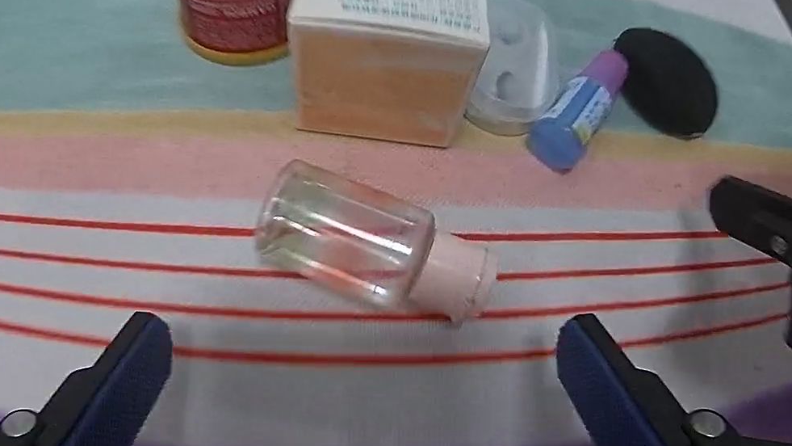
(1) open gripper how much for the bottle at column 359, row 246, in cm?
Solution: About 2.9 cm across.
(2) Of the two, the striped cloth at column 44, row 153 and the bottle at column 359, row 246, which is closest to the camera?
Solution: The bottle is nearer.
